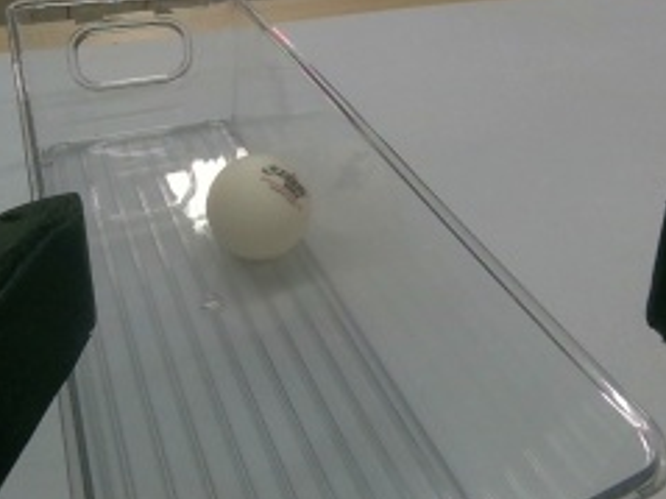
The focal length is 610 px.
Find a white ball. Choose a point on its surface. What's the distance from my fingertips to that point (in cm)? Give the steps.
Where the fingertips would meet: pixel (360, 219), depth ~ 11.4 cm
White ball: pixel (257, 199), depth ~ 21.9 cm
Forward = object depth - fingertip depth = 21.9 - 11.4 = 10.5 cm
Right of the fingertips ~ -2.8 cm
Down from the fingertips ~ 0.0 cm
Straight-line distance = sqrt(forward**2 + right**2 + down**2) = sqrt(10.5**2 + (-2.8)**2 + 0.0**2) = 10.9 cm
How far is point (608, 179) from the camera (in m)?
0.31
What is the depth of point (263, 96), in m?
0.27
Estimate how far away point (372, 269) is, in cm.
22.1
